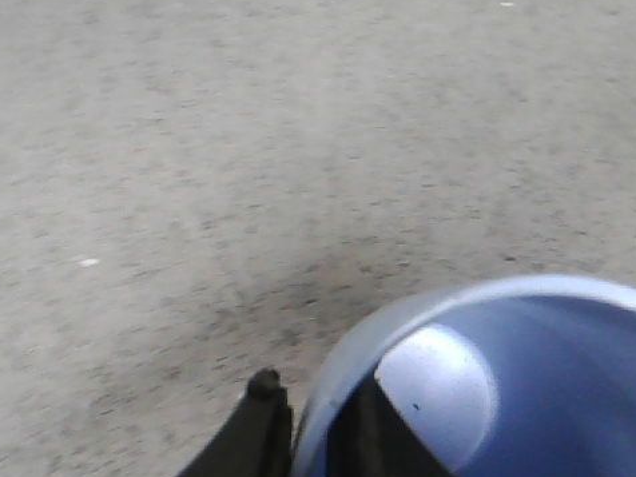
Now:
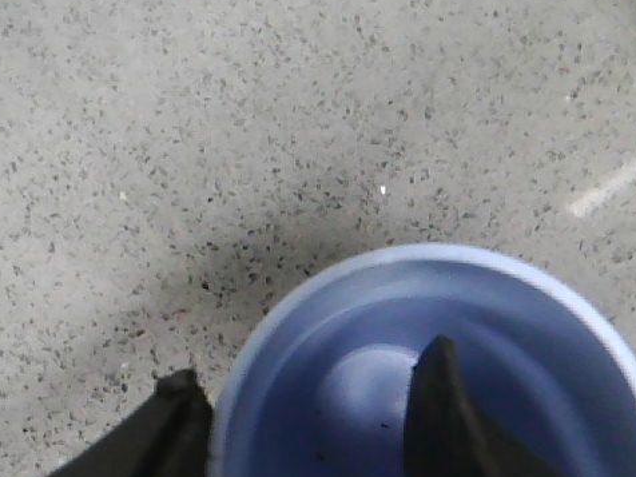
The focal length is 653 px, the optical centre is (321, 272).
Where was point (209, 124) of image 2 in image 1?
[380, 143]
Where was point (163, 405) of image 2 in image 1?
on the gripper
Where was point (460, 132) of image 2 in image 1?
[579, 167]
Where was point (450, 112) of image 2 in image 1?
[572, 151]
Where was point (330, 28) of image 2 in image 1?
[481, 78]
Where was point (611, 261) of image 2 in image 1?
out of view
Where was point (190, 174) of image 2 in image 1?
[363, 179]
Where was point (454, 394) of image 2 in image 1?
on the gripper
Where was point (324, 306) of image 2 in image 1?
moved
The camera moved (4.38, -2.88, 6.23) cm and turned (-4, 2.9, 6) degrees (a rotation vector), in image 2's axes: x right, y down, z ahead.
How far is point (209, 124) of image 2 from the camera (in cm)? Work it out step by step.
In image 1: (380, 143)
Lens distortion: small
With the camera's turn undone = (380, 143) rotated by (4, -2.9, -6) degrees = (331, 92)
Disparity in x = 331 - 209 = 122 px
Pixels from centre = 331 - 321 = 10 px
Depth = (focal length × move right - pixels from centre × move ahead) / disparity = (653 × 4.38 - 10 × 6.23) / 122 = (2860.14 - 62.3) / 122 = 2797.84 / 122 = 22.9 cm
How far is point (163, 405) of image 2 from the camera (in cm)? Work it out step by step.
In image 1: it moves with the camera, so can't triangulate
Depth ≈ 10.1 cm
